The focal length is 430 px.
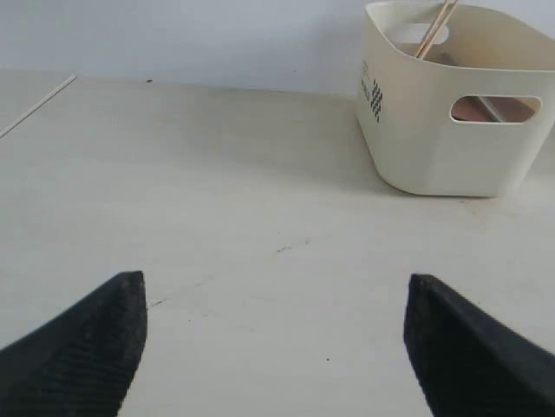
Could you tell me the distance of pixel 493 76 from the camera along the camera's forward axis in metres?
0.357

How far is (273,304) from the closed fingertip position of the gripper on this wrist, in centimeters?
21.8

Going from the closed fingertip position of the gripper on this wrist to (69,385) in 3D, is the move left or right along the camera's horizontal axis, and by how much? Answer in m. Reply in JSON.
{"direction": "left", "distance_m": 0.039}

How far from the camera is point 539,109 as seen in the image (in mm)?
384

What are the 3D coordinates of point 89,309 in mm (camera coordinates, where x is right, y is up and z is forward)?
(-40, -26, 92)

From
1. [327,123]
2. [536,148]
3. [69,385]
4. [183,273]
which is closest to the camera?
[69,385]

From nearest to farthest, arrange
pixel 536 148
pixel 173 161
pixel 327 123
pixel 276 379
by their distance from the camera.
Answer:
pixel 276 379
pixel 536 148
pixel 173 161
pixel 327 123

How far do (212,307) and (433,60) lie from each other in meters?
0.460

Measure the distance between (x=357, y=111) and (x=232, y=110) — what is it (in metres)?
0.175

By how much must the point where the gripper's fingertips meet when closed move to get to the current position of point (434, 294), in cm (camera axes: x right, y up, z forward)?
(3.6, 0.7, -1.7)

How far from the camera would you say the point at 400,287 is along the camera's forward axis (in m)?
0.348

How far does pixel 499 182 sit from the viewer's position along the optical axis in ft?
1.438

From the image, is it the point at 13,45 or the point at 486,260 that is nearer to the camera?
the point at 486,260

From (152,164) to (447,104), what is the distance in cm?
31.4

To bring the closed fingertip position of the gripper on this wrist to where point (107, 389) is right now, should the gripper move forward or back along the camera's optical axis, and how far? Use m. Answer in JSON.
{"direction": "back", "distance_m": 0.025}

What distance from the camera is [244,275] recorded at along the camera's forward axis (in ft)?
1.158

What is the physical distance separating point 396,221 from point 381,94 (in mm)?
134

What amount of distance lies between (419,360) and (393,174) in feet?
1.171

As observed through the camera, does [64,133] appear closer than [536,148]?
No

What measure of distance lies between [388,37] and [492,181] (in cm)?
25.1

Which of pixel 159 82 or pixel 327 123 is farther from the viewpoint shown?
pixel 159 82

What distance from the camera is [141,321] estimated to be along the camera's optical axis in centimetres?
11.4

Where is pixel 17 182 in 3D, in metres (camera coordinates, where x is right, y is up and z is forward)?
(-0.268, 0.006, 0.448)

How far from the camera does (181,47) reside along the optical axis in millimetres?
643

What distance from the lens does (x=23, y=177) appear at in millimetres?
456

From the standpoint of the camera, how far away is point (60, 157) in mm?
490

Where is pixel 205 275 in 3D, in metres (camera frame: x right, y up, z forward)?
(-0.057, -0.071, 0.351)
